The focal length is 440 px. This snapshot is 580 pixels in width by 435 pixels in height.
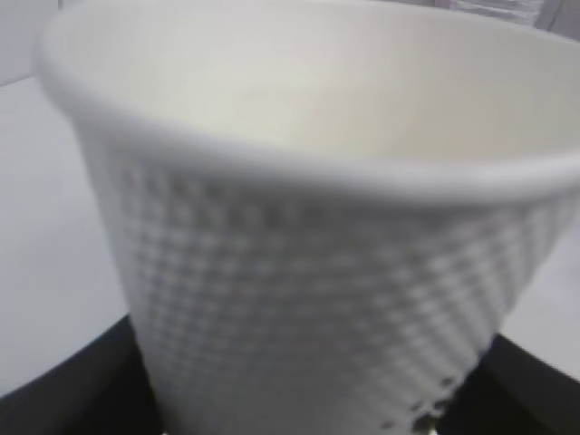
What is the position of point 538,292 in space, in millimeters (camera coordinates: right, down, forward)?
(170, 61, 308)

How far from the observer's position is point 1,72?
0.47 meters

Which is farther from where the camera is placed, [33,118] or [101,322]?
[33,118]

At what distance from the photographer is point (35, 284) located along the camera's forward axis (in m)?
0.28

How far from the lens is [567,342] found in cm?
27.8

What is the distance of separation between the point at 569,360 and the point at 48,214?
0.36m

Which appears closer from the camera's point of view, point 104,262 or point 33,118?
point 104,262

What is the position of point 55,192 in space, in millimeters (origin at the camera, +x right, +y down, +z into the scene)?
(-182, -8, 349)

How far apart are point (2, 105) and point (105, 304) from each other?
11.65 inches

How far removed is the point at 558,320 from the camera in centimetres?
29.1

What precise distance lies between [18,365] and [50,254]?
0.273ft

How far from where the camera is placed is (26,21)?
18.62 inches

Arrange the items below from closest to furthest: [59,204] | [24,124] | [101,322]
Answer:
[101,322] → [59,204] → [24,124]

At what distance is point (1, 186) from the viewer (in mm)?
350

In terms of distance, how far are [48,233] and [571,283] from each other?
1.211 feet

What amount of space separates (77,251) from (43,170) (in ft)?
0.35

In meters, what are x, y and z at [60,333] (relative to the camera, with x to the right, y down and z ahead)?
(-0.129, 0.073, 0.252)

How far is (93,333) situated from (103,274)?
0.05 metres

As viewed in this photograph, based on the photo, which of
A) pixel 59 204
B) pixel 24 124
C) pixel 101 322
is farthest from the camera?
pixel 24 124

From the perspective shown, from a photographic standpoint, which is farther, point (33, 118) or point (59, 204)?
point (33, 118)

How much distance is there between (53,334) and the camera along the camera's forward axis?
25.2cm

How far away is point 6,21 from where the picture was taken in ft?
1.50

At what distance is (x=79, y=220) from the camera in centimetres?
32.6
